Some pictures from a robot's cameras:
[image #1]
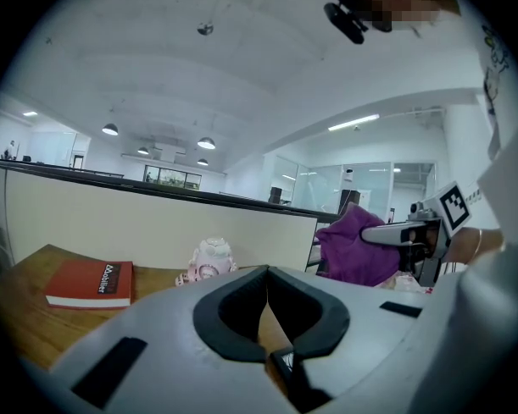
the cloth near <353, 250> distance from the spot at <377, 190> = 3.29m
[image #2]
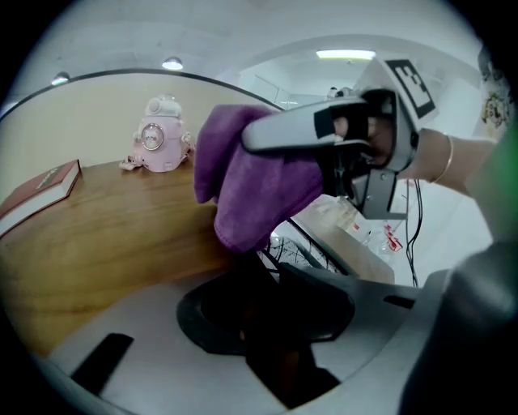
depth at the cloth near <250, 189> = 0.12m
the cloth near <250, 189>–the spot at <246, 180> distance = 0.01m
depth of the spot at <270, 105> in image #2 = 0.44m
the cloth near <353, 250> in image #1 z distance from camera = 0.17m
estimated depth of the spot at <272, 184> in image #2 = 0.12m
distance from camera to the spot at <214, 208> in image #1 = 0.43m
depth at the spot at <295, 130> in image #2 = 0.09m
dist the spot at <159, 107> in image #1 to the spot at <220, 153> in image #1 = 3.06m
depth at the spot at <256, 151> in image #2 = 0.11m
